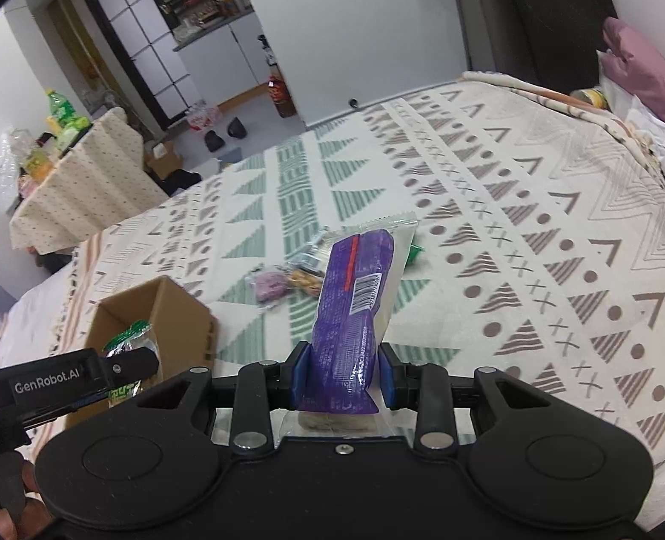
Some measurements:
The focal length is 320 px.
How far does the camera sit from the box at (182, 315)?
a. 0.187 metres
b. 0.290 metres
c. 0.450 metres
b. 0.290 metres
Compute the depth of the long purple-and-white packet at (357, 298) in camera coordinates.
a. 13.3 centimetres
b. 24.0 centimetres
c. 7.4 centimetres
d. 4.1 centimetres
a. 13.3 centimetres
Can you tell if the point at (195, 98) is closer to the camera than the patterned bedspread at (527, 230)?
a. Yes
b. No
b. No
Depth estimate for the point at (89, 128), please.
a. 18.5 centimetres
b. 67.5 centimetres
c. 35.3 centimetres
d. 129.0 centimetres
b. 67.5 centimetres
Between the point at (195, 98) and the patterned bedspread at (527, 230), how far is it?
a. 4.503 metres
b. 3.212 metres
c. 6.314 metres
b. 3.212 metres
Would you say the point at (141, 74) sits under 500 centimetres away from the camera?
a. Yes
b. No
a. Yes
